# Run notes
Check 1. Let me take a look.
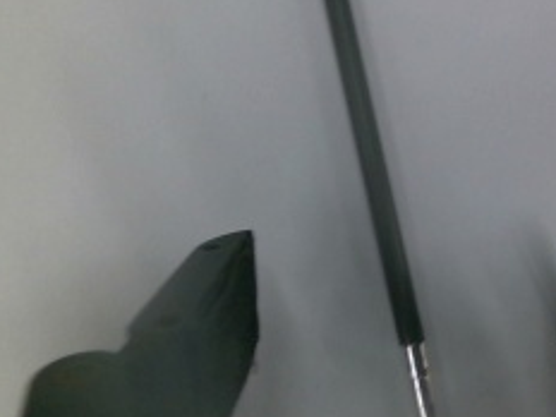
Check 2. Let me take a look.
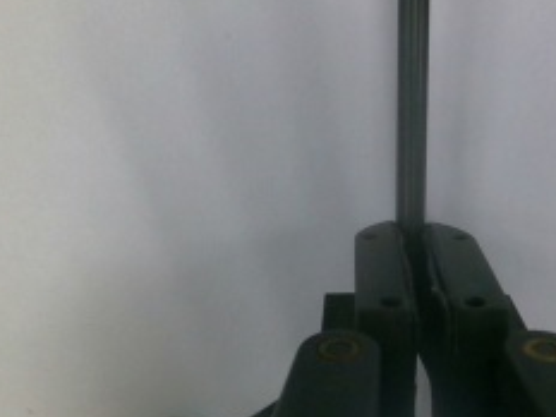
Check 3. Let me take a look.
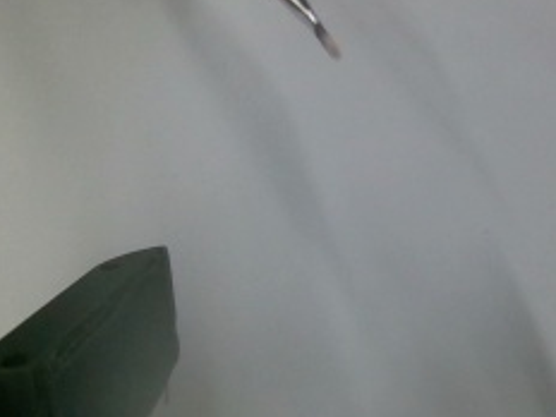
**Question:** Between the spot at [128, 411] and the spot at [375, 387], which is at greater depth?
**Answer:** the spot at [375, 387]

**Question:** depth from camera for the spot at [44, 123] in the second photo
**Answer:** 13.5 cm

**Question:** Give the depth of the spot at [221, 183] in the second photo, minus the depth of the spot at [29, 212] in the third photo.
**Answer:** -5.5 cm

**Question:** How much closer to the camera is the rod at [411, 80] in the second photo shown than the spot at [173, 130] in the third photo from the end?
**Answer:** 2.5 cm

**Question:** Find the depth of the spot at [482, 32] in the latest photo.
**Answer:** 16.7 cm

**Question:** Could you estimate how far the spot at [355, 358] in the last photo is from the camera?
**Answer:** 14.3 cm

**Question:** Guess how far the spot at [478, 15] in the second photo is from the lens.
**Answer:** 10.8 cm

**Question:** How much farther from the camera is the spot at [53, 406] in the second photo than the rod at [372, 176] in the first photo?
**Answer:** 2.1 cm

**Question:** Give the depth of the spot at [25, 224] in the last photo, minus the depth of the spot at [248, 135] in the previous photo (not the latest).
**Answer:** 5.6 cm

